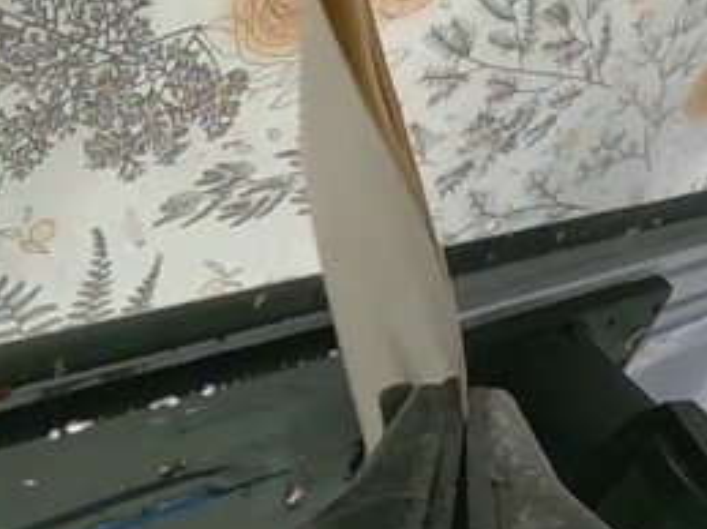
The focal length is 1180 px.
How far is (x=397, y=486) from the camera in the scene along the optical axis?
0.102 meters

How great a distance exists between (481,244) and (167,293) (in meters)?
0.151

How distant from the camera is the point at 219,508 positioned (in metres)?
0.462

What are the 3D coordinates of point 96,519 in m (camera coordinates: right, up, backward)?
(-0.087, -0.088, -0.417)

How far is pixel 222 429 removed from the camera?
1.410 ft

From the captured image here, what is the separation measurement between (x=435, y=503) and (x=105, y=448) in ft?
1.019

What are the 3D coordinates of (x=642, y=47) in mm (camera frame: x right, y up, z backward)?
(112, 84, -444)

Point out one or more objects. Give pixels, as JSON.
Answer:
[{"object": "envelope", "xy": [372, 181]}]

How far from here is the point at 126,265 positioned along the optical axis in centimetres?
34.3

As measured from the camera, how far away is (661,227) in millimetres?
567

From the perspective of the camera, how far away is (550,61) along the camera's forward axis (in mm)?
412

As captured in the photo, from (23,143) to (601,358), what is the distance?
32.3 centimetres

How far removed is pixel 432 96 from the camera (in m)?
0.381

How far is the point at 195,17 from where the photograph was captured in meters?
0.299
